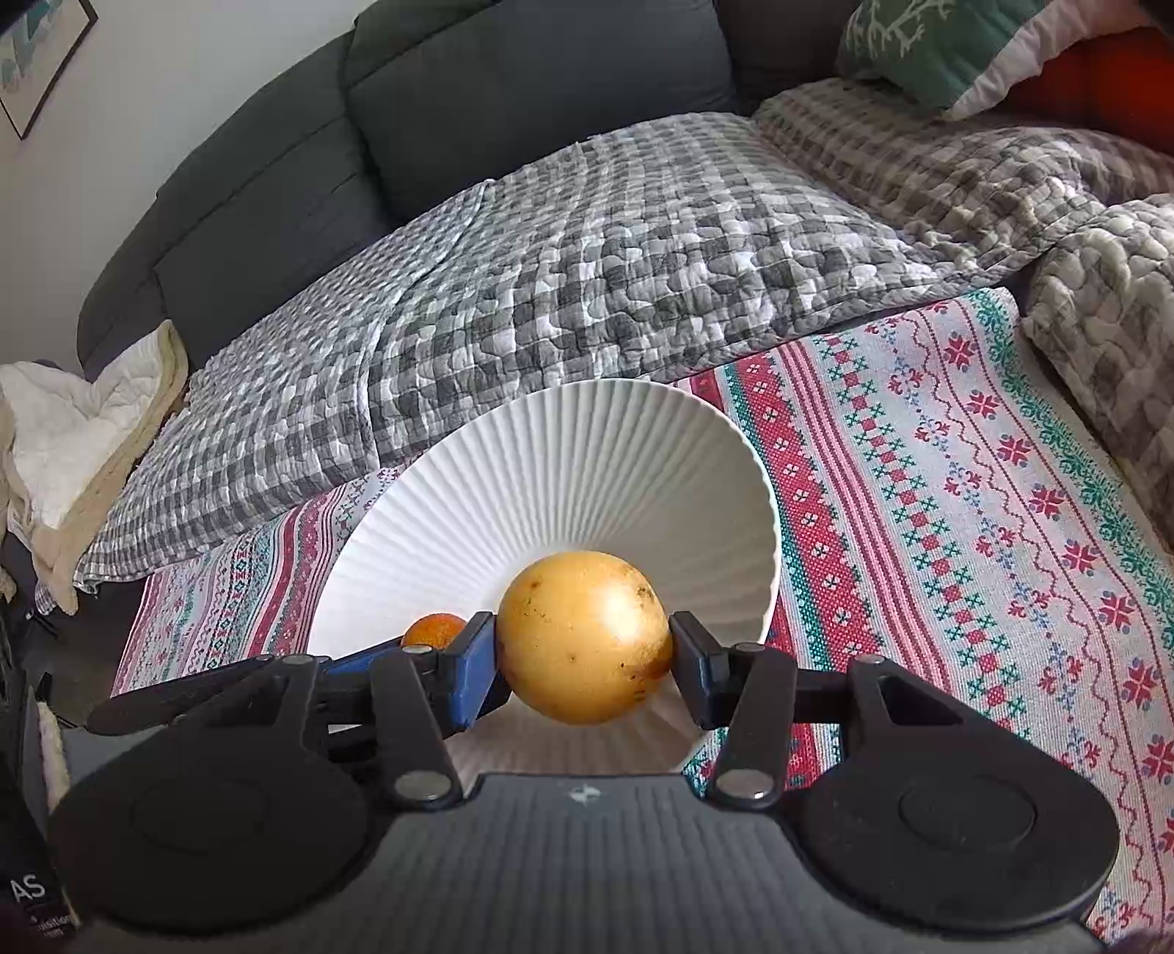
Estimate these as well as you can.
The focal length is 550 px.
i need the depth for the larger yellow round fruit at (585, 643)
[1] 33.8 centimeters [2] 56.5 centimeters [3] 12.1 centimeters [4] 20.3 centimeters
=> 3
i need the depth for the white ribbed plate
[1] 23.0 centimeters [2] 32.7 centimeters
=> 1
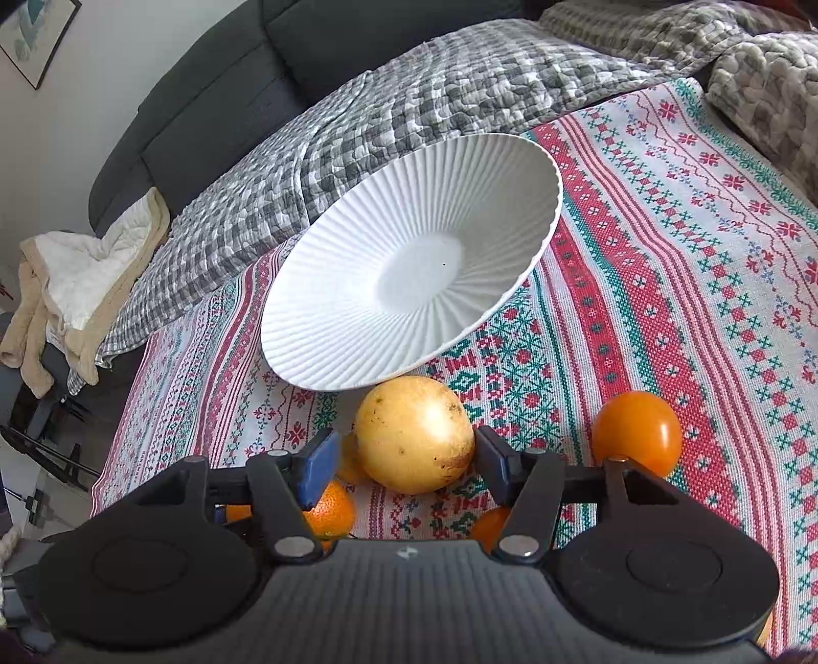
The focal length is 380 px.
i need the depth for the white ribbed plate
[1] 16.2 centimeters [2] 6.5 centimeters [3] 25.6 centimeters [4] 10.2 centimeters
=> 3
i need the depth for the larger yellow round fruit at (413, 427)
[1] 21.9 centimeters [2] 12.4 centimeters
=> 2
